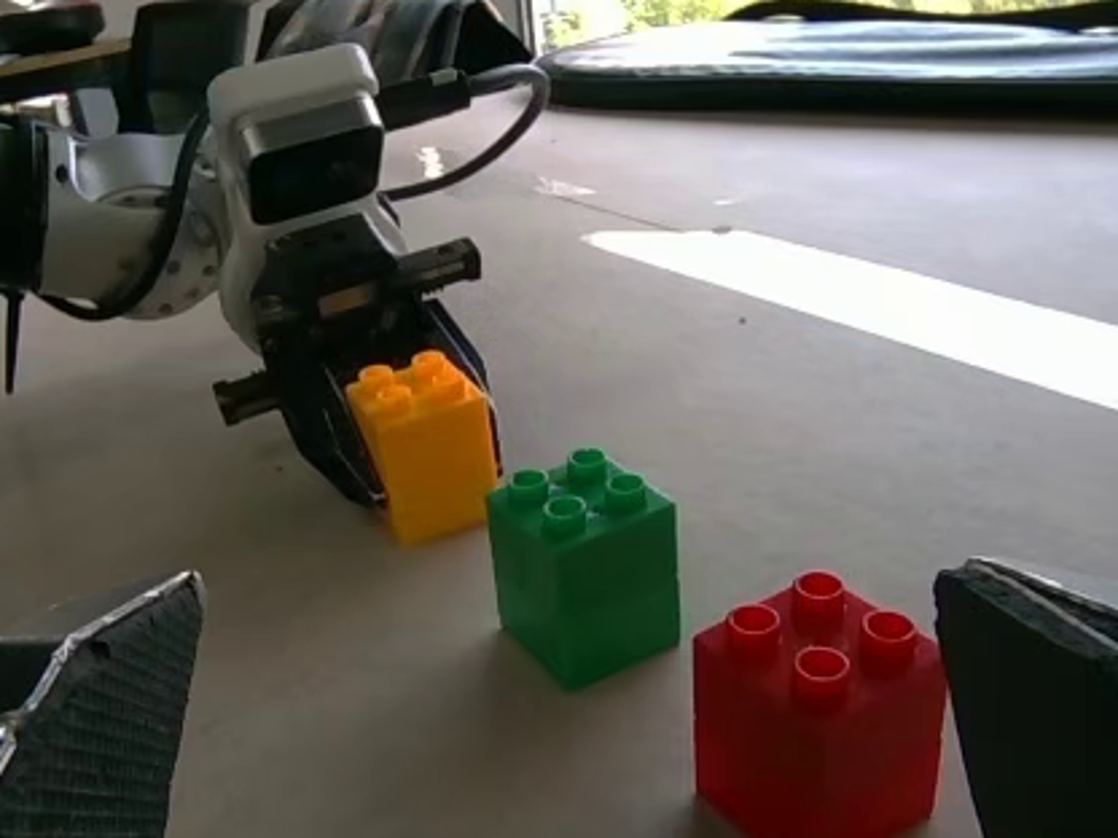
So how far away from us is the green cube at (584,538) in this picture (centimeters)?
22.5
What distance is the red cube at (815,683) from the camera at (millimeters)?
169
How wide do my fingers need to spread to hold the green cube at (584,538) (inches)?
1.7
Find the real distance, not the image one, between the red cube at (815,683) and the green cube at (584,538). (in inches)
2.6
